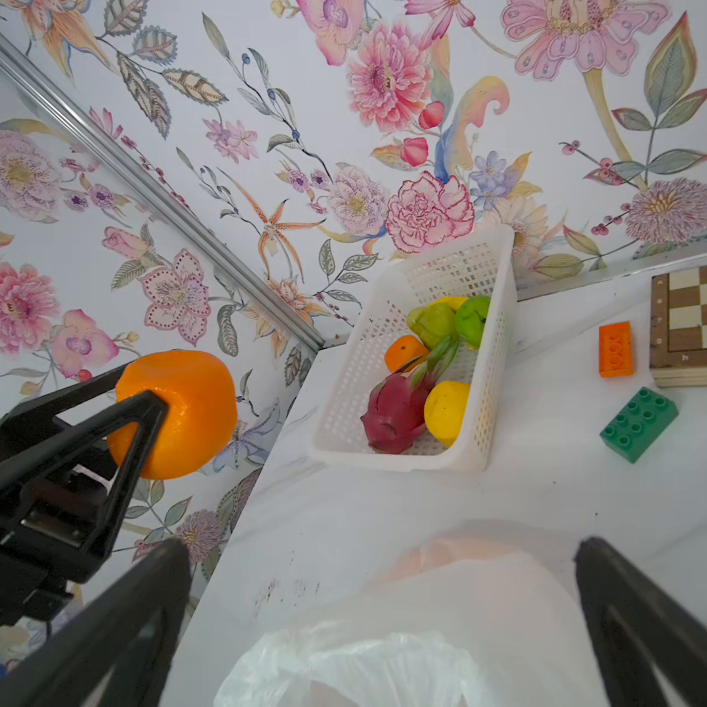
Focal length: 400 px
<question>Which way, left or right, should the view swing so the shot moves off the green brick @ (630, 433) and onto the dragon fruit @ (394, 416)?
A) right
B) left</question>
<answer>B</answer>
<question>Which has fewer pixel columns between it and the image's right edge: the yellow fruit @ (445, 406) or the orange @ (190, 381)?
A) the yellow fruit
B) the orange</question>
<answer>A</answer>
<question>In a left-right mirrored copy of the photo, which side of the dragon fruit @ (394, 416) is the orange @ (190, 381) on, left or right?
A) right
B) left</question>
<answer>A</answer>
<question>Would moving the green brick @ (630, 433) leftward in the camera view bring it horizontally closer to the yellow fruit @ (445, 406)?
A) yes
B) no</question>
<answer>A</answer>
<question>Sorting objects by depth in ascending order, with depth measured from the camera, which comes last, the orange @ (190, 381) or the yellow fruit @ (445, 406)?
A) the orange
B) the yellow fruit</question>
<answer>B</answer>
